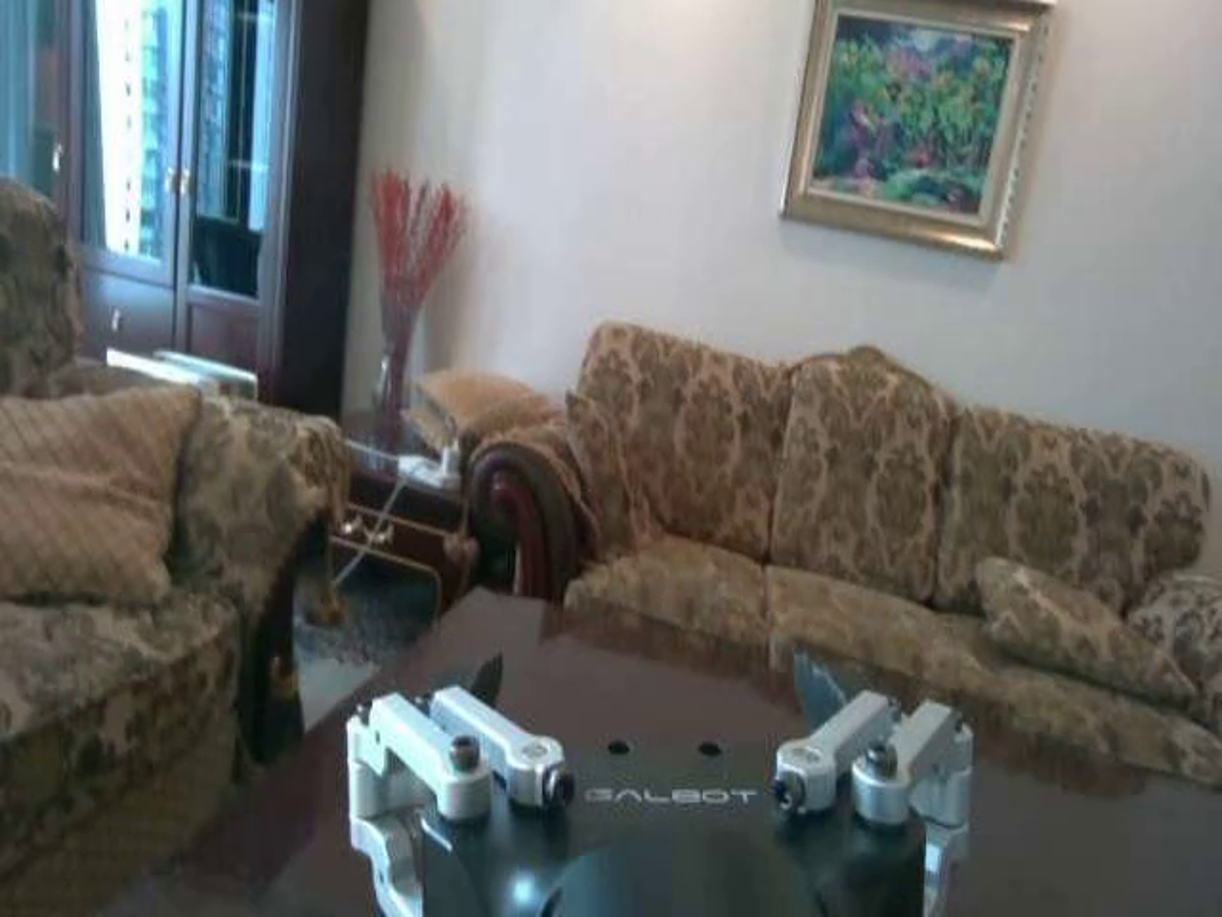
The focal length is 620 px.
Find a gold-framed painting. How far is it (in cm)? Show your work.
Position in the image: (919, 86)
Opposite edges: (803, 89), (1026, 131)
Apparent span = √((1026 − 803)² + (131 − 89)²) = 227 px
Physical span ≈ 78.4 cm
Distance = focal length × physical span ÷ apparent span = 620 × 78.4 ÷ 227 = 214.1 cm
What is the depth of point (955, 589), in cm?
201.1
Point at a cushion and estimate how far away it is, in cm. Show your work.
Position in the image: (86, 459)
Opposite edges: (99, 398), (99, 598)
Apparent span = 598 − 398 = 200 px
Physical span ≈ 34.5 cm
Distance = focal length × physical span ÷ apparent span = 620 × 34.5 ÷ 200 = 107.0 cm
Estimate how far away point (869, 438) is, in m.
2.10
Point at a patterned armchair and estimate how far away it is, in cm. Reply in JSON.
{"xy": [138, 711], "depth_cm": 91.8}
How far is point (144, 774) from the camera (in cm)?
97.6
